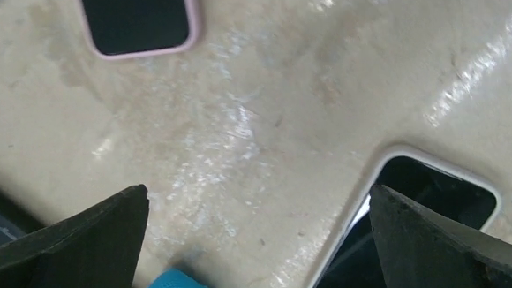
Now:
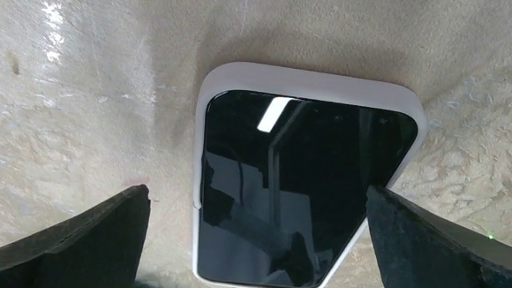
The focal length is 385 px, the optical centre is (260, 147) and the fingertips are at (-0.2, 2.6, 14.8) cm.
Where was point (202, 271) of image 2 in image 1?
out of view
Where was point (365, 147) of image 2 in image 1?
[463, 210]
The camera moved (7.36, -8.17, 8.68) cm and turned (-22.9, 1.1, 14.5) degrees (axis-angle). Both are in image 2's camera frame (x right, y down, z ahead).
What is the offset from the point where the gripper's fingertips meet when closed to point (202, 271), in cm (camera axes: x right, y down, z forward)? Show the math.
Match in image 1: out of view, so can't triangulate
Depth by eye ≈ 21.0 cm
Right of the camera = (x - centre x) * depth / focal length = (202 - 260) * 21.0 / 385 = -3.2 cm
Down from the camera = (y - centre y) * depth / focal length = (271 - 147) * 21.0 / 385 = 6.8 cm
From the fingertips = (right, down, depth) - fingertips = (-3.2, 6.8, 21.0) - (-0.2, 2.6, 14.8) = (-3.0, 4.2, 6.2) cm
Between the fingers? no
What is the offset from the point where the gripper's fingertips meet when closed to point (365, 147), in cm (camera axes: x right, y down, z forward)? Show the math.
Match in image 1: (463, 210)
Lens distortion: small
Corrected for the turn = (463, 210) rotated by (22.9, -1.1, -14.5) degrees = (452, 1)
Disparity in y = 1 - 147 = -146 px
Pixels from centre = 1 - 147 = -146 px
Depth = (focal length * move down - pixels from centre * move ahead) / disparity = (385 * (-8.17) - (-146) * 8.68) / (-146) = (-3145.45 - (-1267.28)) / (-146) = -1878.17 / (-146) = 12.9 cm
Right of the camera = (x - centre x) * depth / focal length = (365 - 260) * 12.9 / 385 = 3.5 cm
Down from the camera = (y - centre y) * depth / focal length = (147 - 147) * 12.9 / 385 = 0.0 cm
From the fingertips = (right, down, depth) - fingertips = (3.5, 0.0, 12.9) - (-0.2, 2.6, 14.8) = (3.7, -2.6, -1.9) cm
Between the fingers? no
